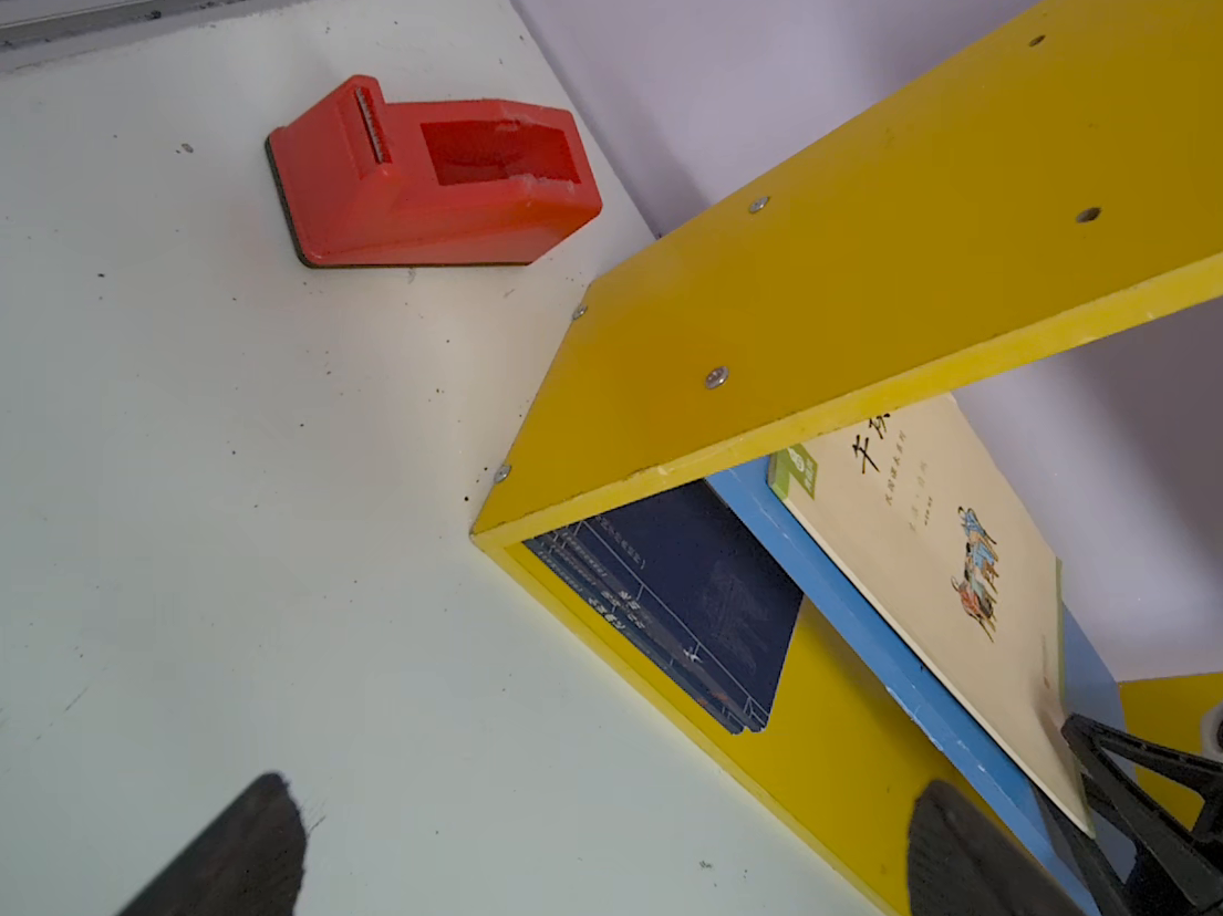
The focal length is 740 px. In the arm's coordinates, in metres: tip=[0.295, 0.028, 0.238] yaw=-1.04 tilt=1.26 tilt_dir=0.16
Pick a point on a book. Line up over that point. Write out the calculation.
Book: pixel (667, 566)
Spot straight below the gripper: (30, 893)
Error right in the picture: about 0.230 m
Error up in the picture: about 0.148 m
Picture right, in the arm's axes = (cos(yaw), sin(yaw)) = (cos(-1.04), sin(-1.04)) = (0.506, -0.862)
Picture up, in the arm's axes = (-sin(yaw), cos(yaw)) = (0.862, 0.506)
Move = error right * picture right + error up * picture up = 0.230 * (0.506, -0.862) + 0.148 * (0.862, 0.506) = (0.244, -0.123) m
Target = tip + move = (0.295, 0.028) + (0.244, -0.123) = (0.539, -0.095) m
Length of the move = sqrt(0.244^2 + (-0.123)^2) = 0.273 m
Lined up before moving (within 0.02 m)? 0.273 >= 0.02, so no
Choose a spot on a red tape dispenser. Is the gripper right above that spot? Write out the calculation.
Red tape dispenser: pixel (410, 184)
Spot straight below the gripper: (30, 893)
Error right in the picture: about 0.027 m
Error up in the picture: about 0.245 m
Picture right, in the arm's axes = (cos(yaw), sin(yaw)) = (cos(-1.04), sin(-1.04)) = (0.506, -0.862)
Picture up, in the arm's axes = (-sin(yaw), cos(yaw)) = (0.862, 0.506)
Move = error right * picture right + error up * picture up = 0.027 * (0.506, -0.862) + 0.245 * (0.862, 0.506) = (0.225, 0.101) m
Target = tip + move = (0.295, 0.028) + (0.225, 0.101) = (0.520, 0.129) m
Length of the move = sqrt(0.225^2 + 0.101^2) = 0.247 m
Lined up (within 0.02 m)? 0.247 >= 0.02, so no
